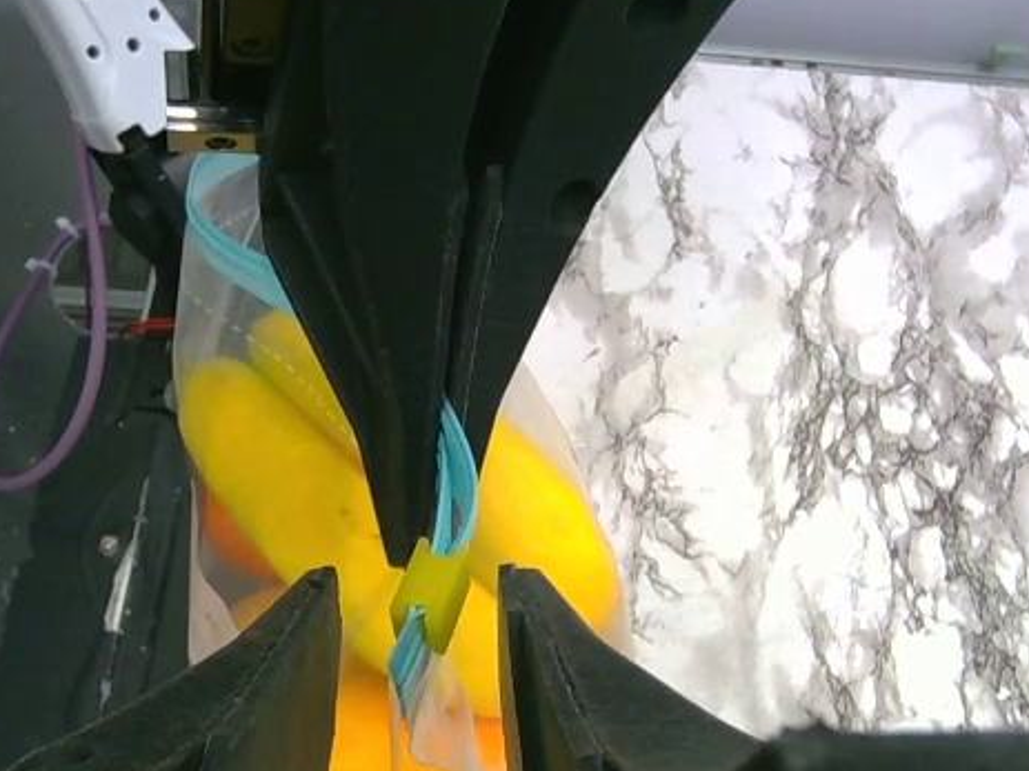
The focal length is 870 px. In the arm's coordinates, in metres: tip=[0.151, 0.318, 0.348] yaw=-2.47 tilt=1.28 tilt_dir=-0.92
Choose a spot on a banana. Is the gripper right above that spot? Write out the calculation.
Banana: pixel (290, 489)
Where the gripper would land: (412, 768)
Gap right in the image: about -0.035 m
Gap up in the image: about 0.049 m
Image right, in the arm's axes = (cos(yaw), sin(yaw)) = (cos(-2.47), sin(-2.47)) = (-0.783, -0.622)
Image up, in the arm's axes = (-sin(yaw), cos(yaw)) = (0.622, -0.783)
Move = gap right * image right + gap up * image up = -0.035 * (-0.783, -0.622) + 0.049 * (0.622, -0.783) = (0.058, -0.017) m
Target = tip + move = (0.151, 0.318) + (0.058, -0.017) = (0.209, 0.301) m
Distance to move = sqrt(0.058^2 + (-0.017)^2) = 0.060 m
Lined up (within 0.02 m)? 0.060 >= 0.02, so no
